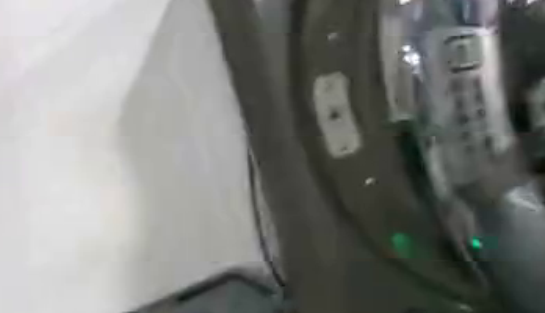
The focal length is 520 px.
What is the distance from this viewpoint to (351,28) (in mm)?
536

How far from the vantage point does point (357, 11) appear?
53.4cm

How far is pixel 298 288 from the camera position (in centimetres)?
56.7

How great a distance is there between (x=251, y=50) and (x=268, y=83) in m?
0.04

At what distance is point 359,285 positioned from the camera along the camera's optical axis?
555 mm

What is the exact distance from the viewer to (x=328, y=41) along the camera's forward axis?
542 millimetres

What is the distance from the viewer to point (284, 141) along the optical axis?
55.8 cm

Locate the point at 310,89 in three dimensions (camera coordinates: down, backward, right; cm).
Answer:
(-6.8, -54.9, 4.0)

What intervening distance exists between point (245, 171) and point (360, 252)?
0.78 metres

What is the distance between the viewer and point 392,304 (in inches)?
21.67

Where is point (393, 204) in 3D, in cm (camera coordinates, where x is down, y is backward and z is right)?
(5.0, -53.7, 12.6)

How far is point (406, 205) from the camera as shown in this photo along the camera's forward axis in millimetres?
533

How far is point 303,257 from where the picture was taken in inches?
22.14

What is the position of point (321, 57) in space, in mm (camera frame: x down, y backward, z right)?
(-101, -544, 51)

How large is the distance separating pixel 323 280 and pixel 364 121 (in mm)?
178
